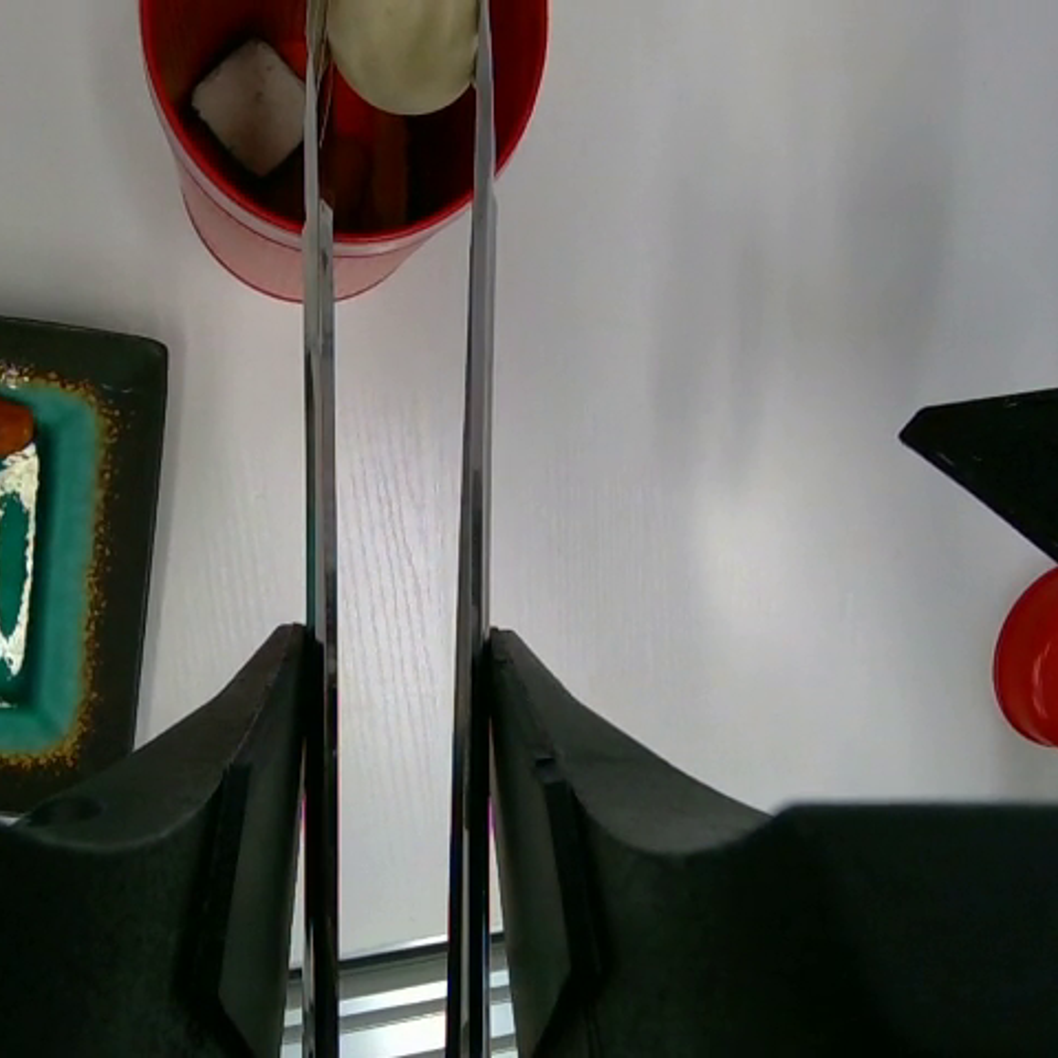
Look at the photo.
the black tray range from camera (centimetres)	35.3
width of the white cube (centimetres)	3.8
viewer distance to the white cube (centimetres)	33.0
